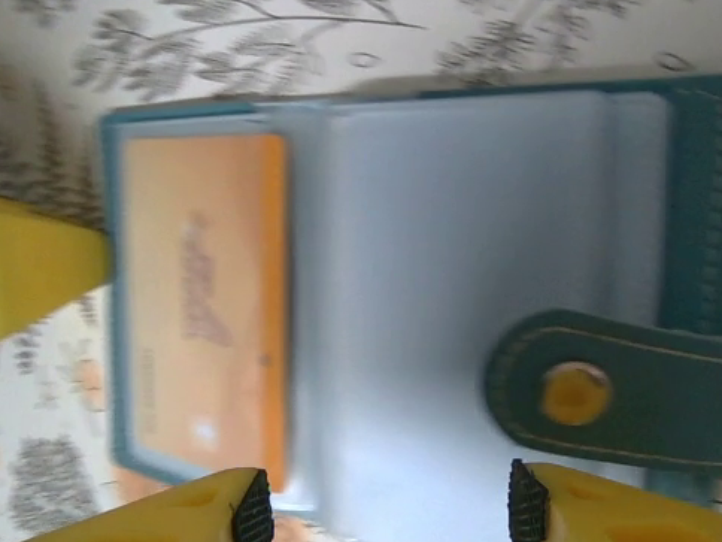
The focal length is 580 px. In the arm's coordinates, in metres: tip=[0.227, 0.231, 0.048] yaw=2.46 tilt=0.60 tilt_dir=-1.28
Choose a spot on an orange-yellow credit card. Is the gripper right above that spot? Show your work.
Orange-yellow credit card: at (202, 248)
Going straight down, the gripper lands at: (464, 424)
Offset right in the picture ≈ -0.065 m
Offset up in the picture ≈ 0.036 m
Picture right, in the arm's axes = (cos(yaw), sin(yaw)) = (cos(2.46), sin(2.46)) = (-0.777, 0.630)
Picture up, in the arm's axes = (-sin(yaw), cos(yaw)) = (-0.630, -0.777)
Move = offset right × picture right + offset up × picture up = -0.065 × (-0.777, 0.630) + 0.036 × (-0.630, -0.777) = (0.028, -0.069) m
New position = tip + move = (0.227, 0.231) + (0.028, -0.069) = (0.255, 0.162) m
Length of the move = √(0.028² + (-0.069)²) = 0.074 m
Lined up (within 0.02 m)? 0.074 ≥ 0.02, so no
